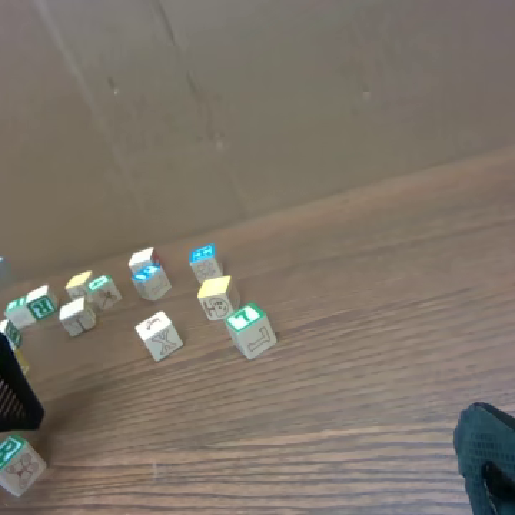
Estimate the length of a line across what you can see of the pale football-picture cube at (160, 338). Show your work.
Actual span ≈ 3.9 cm
Endpoints: (149, 318), (169, 354)
Span in the image = sqrt((169 - 149)^2 + (354 - 318)^2) = 41 px
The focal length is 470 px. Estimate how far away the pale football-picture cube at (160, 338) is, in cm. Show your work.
Distance from the camera = focal length * actual span / span in the image = 470 * 3.9 / 41 = 44.7 cm
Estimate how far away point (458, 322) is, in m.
0.341
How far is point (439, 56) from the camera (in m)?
0.512
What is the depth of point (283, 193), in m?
0.627
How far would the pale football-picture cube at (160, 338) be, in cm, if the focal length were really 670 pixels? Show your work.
Distance from the camera = focal length * actual span / span in the image = 670 * 3.9 / 41 = 63.7 cm
